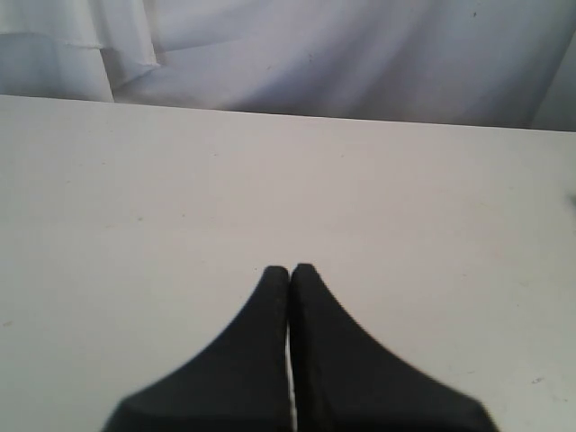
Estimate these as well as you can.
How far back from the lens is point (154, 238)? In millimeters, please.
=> 420 mm, roughly.
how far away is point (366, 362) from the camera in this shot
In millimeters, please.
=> It's 71 mm away.
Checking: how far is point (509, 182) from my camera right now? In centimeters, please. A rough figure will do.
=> Approximately 54 cm.
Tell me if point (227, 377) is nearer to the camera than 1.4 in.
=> no
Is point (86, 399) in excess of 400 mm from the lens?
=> no
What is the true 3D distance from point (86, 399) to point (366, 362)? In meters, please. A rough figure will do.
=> Close to 0.28 m.
